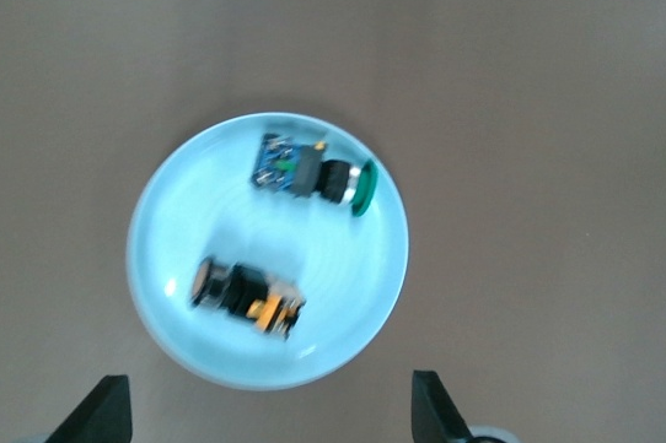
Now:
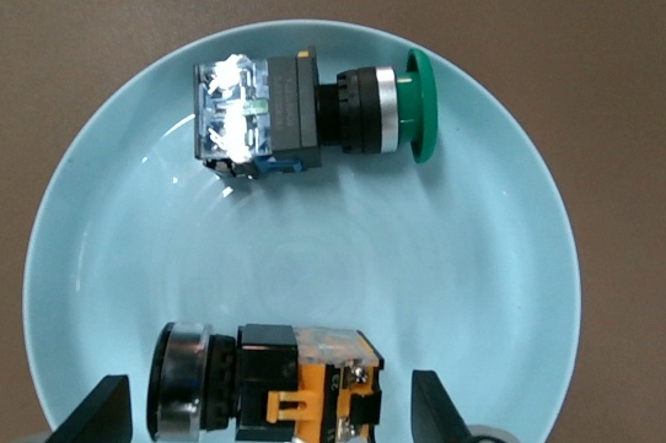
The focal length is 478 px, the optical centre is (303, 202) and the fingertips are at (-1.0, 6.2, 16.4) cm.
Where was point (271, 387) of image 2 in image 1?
[254, 300]
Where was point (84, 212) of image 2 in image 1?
[170, 181]
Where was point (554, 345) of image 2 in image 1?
[380, 310]
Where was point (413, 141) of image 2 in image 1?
[355, 204]
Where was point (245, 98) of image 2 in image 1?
[284, 159]
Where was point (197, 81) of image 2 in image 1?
[263, 142]
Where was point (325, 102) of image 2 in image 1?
[322, 171]
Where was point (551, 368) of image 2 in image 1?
[373, 321]
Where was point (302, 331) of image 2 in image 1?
[269, 274]
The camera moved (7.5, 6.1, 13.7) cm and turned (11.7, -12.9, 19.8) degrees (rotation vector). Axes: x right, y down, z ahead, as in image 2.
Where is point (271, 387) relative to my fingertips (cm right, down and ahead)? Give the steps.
Match in image 1: (254, 300)
Lens distortion: small
With the camera's turn undone = (254, 300) rotated by (-11.7, 12.9, -19.8) degrees = (418, 400)
Shift in x = 418 - 271 = 147 px
Pixels from centre = 418 - 303 = 115 px
Depth = (focal length * move right - pixels from centre * move ahead) / shift = (478 * 7.5 - 115 * 13.7) / 147 = (3585 - 1575.5) / 147 = 2009.5 / 147 = 13.7 cm
Right of the camera = (x - centre x) * depth / focal length = (271 - 303) * 13.7 / 478 = -0.9 cm
Down from the camera = (y - centre y) * depth / focal length = (387 - 202) * 13.7 / 478 = 5.3 cm
From the fingertips = (right, down, depth) - fingertips = (-0.9, 5.3, 13.7) - (-1.0, 6.2, 16.4) = (0.1, -0.9, -2.7) cm
Would closing now pinch that exact spot? maybe
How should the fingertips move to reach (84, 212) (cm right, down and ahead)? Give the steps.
Match in image 1: (170, 181)
Lens distortion: small
With the camera's turn undone = (170, 181) rotated by (-11.7, 12.9, -19.8) degrees = (295, 304)
Shift in x = 295 - 84 = 211 px
Pixels from centre = 295 - 303 = -8 px
Depth = (focal length * move right - pixels from centre * move ahead) / shift = (478 * 7.5 - (-8) * 13.7) / 211 = (3585 - (-109.6)) / 211 = 3694.6 / 211 = 17.5 cm
Right of the camera = (x - centre x) * depth / focal length = (84 - 303) * 17.5 / 478 = -8.0 cm
Down from the camera = (y - centre y) * depth / focal length = (212 - 202) * 17.5 / 478 = 0.4 cm
From the fingertips = (right, down, depth) - fingertips = (-8.0, 0.4, 17.5) - (-1.0, 6.2, 16.4) = (-7.0, -5.8, 1.1) cm
Would closing now pinch that exact spot? no
